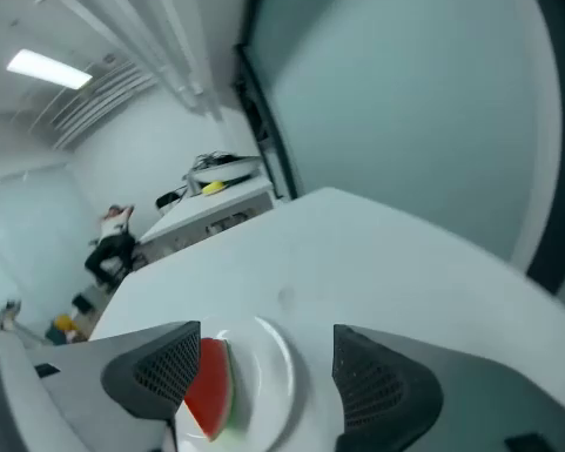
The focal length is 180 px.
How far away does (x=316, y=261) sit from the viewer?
31.5 centimetres

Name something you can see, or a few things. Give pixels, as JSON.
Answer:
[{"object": "smooth round white plate", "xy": [273, 355]}, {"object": "watermelon", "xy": [208, 391]}]

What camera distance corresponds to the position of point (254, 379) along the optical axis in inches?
6.14

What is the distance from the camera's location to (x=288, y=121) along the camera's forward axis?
120.6 centimetres

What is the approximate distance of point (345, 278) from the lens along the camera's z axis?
260 mm

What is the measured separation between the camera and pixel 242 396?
13.9 cm

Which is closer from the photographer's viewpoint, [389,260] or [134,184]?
[389,260]

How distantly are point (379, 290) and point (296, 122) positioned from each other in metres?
1.160

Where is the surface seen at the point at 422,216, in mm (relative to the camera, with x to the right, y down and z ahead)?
(459, -38, 515)

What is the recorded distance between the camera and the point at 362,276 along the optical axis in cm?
25.5

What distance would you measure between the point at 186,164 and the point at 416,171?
3.076m

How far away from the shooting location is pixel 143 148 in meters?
2.316

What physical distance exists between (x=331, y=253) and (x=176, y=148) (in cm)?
313.2

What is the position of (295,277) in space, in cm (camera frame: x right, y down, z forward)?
(2.3, 8.6, 29.0)

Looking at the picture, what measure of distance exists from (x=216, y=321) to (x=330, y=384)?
186 mm

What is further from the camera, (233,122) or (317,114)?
(233,122)

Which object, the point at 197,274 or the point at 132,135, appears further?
the point at 132,135

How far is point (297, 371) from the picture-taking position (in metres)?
0.156
